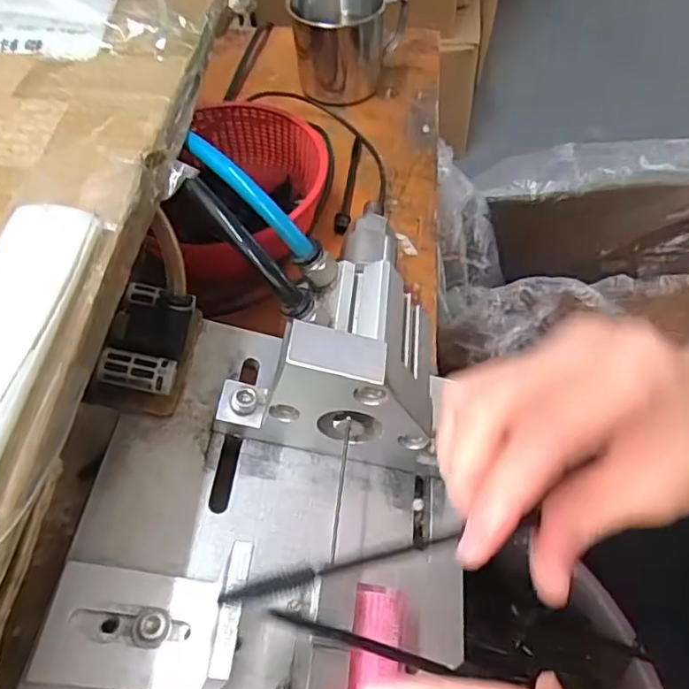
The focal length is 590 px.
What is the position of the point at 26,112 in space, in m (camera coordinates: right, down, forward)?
(-0.125, -0.091, 0.239)

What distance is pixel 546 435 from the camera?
0.552 feet

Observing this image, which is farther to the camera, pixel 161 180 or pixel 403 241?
pixel 403 241

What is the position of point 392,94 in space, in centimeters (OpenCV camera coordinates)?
(4.0, -20.5, 48.5)

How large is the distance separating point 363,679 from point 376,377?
0.103 meters

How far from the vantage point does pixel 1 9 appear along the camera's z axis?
0.271 m

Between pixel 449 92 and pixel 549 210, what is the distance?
2.580 feet

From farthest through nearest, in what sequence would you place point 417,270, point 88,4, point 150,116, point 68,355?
1. point 417,270
2. point 88,4
3. point 150,116
4. point 68,355

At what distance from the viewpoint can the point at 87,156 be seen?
0.224 meters

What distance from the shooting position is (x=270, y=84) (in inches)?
19.85

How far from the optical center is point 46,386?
0.170 m

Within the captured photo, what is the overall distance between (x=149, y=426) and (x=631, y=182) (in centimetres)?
79.4

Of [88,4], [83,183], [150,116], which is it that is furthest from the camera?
[88,4]

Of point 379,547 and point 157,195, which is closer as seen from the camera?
point 157,195

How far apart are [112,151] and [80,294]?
0.067 meters

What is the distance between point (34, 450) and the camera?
0.534 feet

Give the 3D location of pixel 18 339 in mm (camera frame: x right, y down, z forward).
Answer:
(-90, -1, 167)

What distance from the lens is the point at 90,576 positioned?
21.4 cm

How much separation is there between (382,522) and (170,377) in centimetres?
11.0

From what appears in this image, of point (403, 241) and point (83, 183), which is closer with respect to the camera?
point (83, 183)

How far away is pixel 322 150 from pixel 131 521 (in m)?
0.251

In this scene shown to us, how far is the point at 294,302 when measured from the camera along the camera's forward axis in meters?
0.228

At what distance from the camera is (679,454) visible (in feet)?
0.595
